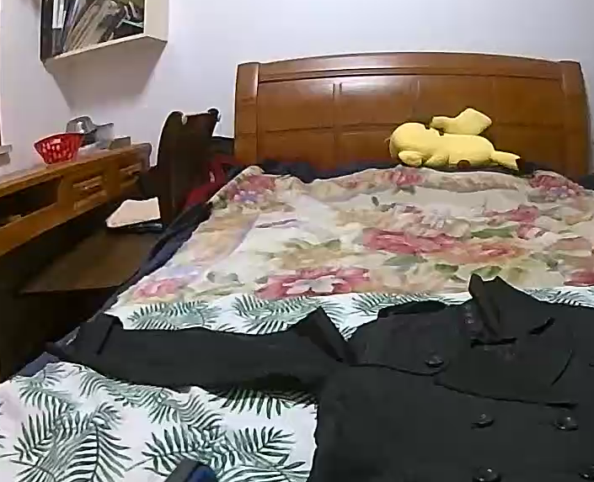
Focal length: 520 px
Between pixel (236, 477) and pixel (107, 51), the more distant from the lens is pixel (107, 51).
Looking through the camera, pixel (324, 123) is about 6.9 feet away.
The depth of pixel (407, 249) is 3.8 feet.
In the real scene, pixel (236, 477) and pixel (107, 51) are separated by 7.3 feet, point to point.
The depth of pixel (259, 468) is 1.5 feet.
